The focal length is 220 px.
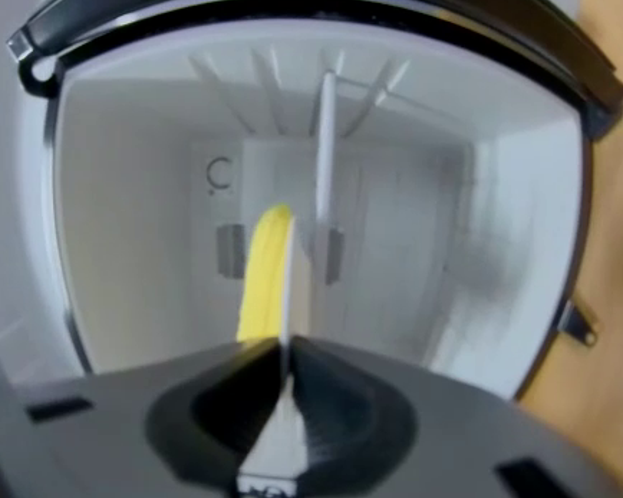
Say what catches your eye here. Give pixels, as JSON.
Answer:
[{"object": "corn", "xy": [264, 271]}]

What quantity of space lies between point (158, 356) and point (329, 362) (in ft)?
0.811

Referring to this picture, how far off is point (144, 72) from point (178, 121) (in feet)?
0.332

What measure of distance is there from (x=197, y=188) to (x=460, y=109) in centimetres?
32.5

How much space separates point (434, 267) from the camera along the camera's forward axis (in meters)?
0.322

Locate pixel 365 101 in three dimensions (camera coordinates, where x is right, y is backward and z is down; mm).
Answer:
(46, -151, -117)

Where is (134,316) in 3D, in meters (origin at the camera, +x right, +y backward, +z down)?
(-0.180, -0.175, 0.073)

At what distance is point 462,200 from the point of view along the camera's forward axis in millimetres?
257

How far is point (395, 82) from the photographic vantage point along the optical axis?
0.391 feet

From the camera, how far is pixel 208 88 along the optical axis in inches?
4.86

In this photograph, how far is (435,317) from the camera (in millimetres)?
310

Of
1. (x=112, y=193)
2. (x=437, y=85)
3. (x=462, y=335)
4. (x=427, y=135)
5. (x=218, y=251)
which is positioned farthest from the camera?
(x=218, y=251)

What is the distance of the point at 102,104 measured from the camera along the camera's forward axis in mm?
99

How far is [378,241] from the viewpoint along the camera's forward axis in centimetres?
32.1

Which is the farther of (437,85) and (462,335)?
(462,335)

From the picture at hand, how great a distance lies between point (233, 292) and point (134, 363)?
17.9 cm

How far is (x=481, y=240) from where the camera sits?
0.228 meters

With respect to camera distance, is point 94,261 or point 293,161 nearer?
point 94,261
